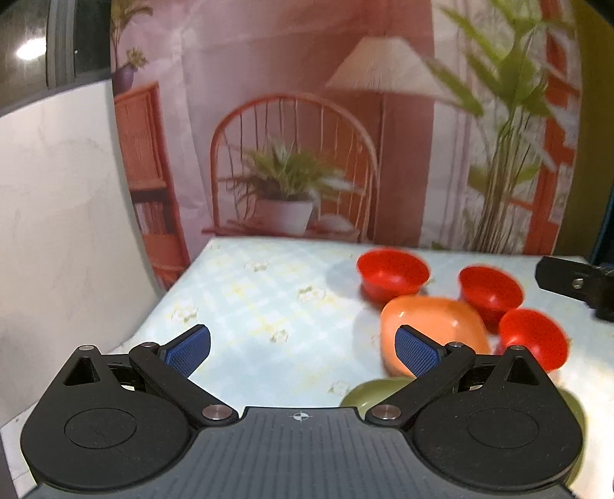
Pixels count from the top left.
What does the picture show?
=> A gripper faces a table of colourful dishes in front of a backdrop printed with a homely room.
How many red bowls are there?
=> Three red bowls.
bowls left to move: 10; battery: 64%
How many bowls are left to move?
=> There are 10 bowls left to move.
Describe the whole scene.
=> Red bowls, an orange dish and green dishware sit on a table with a pale checked covering. Behind it hangs a backdrop printed with a chair, a lamp and potted plants, and a pale wall stands on the left. A dark gripper with blue pads reaches in from the bottom.
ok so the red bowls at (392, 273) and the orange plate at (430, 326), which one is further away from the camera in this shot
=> the red bowls
